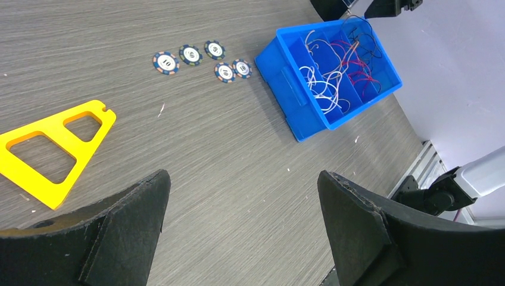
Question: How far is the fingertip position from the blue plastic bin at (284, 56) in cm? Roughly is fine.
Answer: about 35 centimeters

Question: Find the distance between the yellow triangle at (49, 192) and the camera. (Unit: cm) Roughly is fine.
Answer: about 27 centimeters

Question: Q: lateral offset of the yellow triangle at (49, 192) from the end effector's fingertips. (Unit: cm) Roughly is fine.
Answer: left: 21 centimeters

